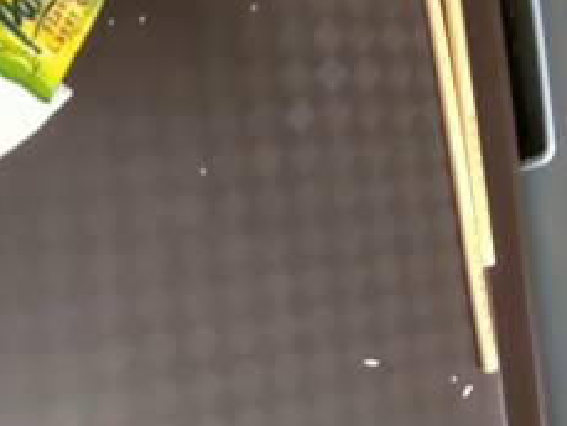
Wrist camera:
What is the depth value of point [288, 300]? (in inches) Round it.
Approx. 13 inches.
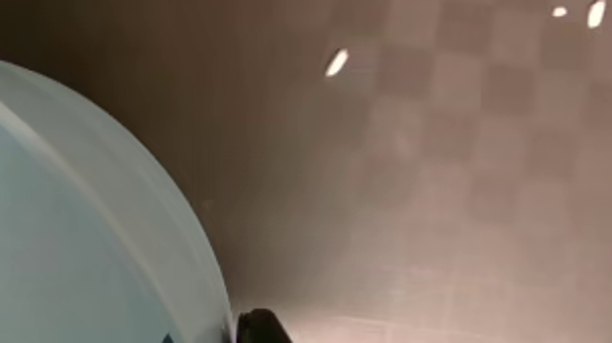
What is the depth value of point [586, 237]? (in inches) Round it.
Approx. 6 inches.
